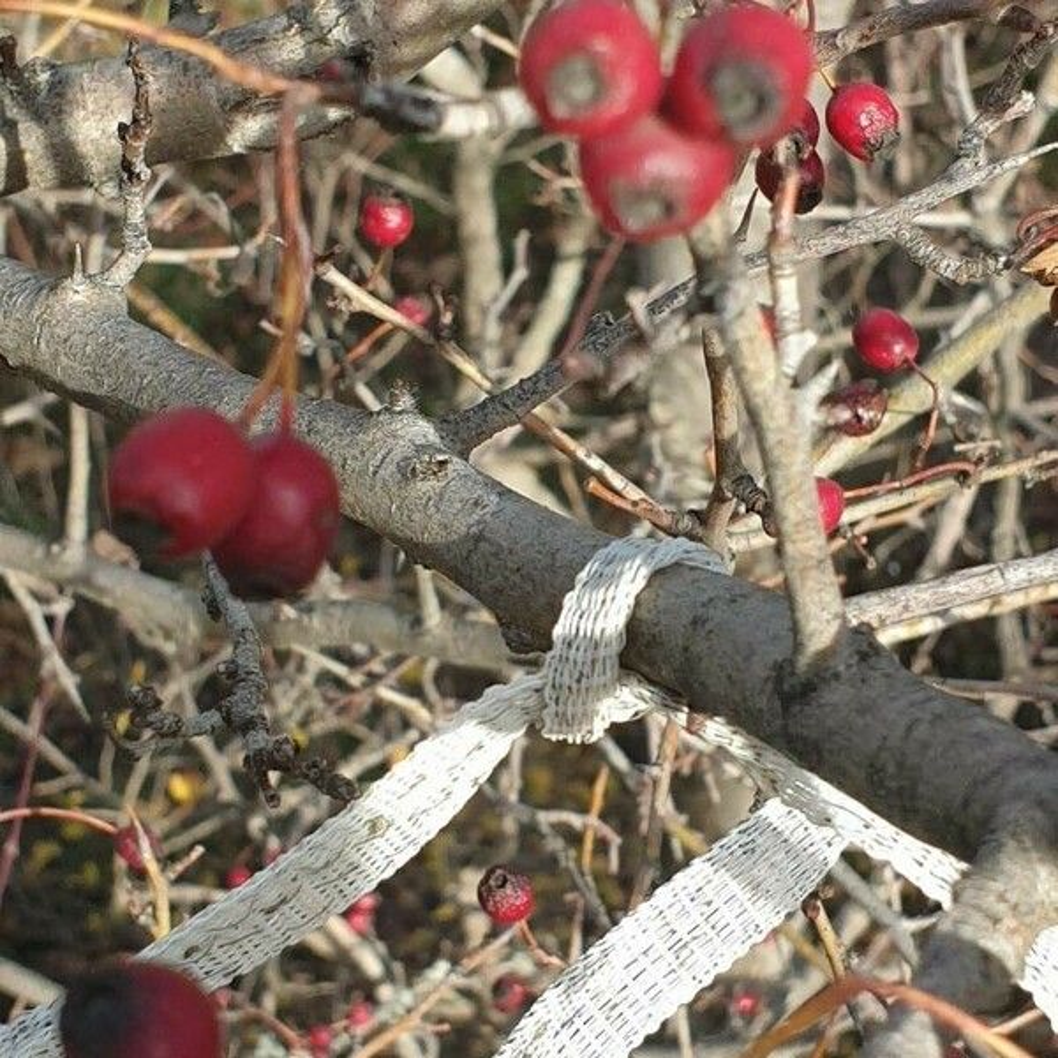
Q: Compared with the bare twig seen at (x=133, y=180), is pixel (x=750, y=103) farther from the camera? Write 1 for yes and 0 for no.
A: 0
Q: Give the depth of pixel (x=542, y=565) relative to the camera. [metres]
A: 0.297 metres
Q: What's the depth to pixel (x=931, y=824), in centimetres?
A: 24.3 centimetres
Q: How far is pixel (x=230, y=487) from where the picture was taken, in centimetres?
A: 24.9 centimetres
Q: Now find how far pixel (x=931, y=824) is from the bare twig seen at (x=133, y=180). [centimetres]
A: 15.9 centimetres
